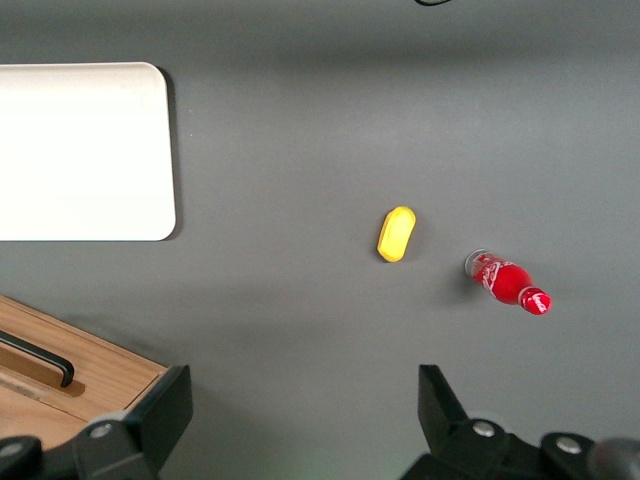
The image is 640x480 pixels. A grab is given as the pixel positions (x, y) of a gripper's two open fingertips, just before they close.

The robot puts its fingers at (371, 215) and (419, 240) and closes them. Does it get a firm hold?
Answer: Yes

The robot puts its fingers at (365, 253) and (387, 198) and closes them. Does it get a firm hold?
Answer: No

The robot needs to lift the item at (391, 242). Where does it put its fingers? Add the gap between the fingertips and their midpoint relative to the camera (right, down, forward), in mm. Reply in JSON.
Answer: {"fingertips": [[375, 225], [411, 238]], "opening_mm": 58, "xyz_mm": [105, -13, 583]}

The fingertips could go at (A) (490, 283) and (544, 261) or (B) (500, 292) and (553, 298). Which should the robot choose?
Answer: B

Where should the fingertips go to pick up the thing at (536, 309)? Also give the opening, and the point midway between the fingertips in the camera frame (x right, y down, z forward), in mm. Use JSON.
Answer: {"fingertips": [[504, 309], [544, 275]], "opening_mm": 60, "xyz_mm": [231, 61, 443]}

